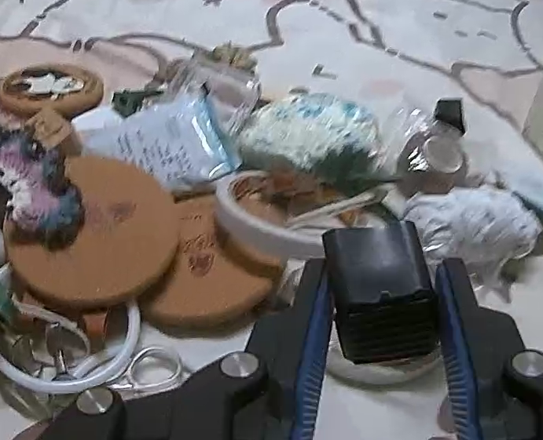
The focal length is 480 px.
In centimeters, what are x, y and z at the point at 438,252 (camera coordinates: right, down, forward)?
(9.0, 1.9, 25.2)

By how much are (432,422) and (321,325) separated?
0.142 metres

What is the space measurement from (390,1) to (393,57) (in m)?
0.155

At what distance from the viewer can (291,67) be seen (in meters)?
0.429

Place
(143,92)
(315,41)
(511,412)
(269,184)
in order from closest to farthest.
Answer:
(511,412)
(269,184)
(143,92)
(315,41)

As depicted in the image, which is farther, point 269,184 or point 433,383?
point 269,184

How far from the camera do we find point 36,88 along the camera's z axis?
35.7 cm

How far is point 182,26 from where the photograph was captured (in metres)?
0.481

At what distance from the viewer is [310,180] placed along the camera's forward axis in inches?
11.14

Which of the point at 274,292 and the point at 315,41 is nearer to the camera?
the point at 274,292

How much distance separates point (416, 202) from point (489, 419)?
0.209 m

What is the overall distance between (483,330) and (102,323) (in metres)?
0.177

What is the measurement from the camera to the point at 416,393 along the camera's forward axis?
0.215m

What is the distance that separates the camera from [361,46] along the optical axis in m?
0.465

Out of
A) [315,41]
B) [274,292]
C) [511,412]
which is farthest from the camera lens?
[315,41]

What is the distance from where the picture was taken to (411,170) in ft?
0.978

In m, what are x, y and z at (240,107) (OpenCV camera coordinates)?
(-0.023, -0.075, 0.323)

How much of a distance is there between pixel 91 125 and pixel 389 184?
21.3cm

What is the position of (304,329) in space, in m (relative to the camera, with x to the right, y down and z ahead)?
(0.006, 0.022, 0.094)

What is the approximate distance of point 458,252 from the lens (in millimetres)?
252

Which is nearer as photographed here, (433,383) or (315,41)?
(433,383)

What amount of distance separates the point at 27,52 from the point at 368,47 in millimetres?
351

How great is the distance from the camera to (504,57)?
0.499 metres
